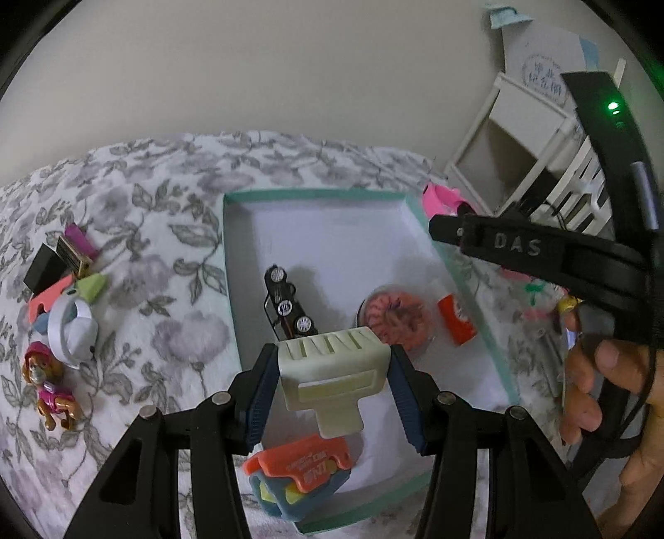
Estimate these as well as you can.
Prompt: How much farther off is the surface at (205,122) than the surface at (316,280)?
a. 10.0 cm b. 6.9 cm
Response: a

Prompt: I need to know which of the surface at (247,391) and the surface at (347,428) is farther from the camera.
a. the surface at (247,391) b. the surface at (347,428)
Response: b

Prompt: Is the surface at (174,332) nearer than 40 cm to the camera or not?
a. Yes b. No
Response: a

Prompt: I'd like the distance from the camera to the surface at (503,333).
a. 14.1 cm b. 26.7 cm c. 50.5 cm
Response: b

